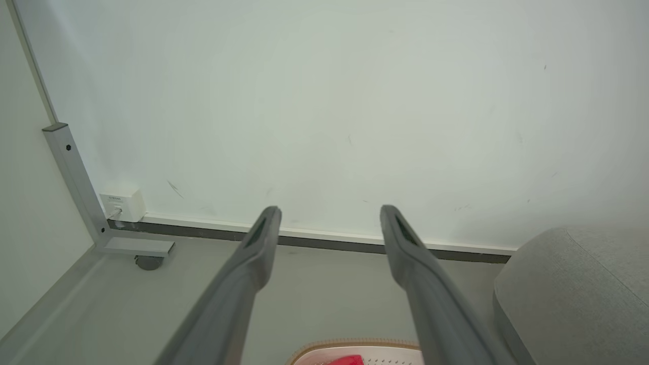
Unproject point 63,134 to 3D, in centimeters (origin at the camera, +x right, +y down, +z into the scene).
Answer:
(-53.7, -12.2, 48.3)

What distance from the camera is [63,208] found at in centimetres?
51.5

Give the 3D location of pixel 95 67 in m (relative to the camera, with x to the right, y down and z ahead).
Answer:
(-0.522, -0.287, 0.537)

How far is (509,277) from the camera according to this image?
1.846 feet

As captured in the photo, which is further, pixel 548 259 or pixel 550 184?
pixel 550 184

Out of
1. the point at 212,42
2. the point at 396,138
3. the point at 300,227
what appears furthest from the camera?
the point at 300,227

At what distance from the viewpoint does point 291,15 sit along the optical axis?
19.33 inches

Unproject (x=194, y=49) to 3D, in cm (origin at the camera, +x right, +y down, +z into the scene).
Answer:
(-28.0, -31.0, 52.1)

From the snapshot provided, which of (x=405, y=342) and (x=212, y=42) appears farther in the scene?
(x=212, y=42)

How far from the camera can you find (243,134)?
61.7 centimetres

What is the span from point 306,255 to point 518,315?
0.552 m

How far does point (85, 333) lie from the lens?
0.506 meters

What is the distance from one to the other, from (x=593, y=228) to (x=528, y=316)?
222 millimetres

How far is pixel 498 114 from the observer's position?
58.8 cm

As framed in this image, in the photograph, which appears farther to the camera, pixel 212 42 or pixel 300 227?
pixel 300 227

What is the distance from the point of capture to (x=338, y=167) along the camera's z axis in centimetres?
66.4

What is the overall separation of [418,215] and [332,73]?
1.533ft

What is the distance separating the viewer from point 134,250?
24.61 inches

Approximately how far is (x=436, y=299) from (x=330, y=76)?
56.2cm

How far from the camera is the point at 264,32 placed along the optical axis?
0.507 metres

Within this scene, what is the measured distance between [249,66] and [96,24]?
1.093 feet

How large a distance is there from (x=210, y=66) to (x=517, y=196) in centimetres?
88.2

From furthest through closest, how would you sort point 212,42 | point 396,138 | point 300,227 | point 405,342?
point 300,227 > point 396,138 > point 212,42 > point 405,342
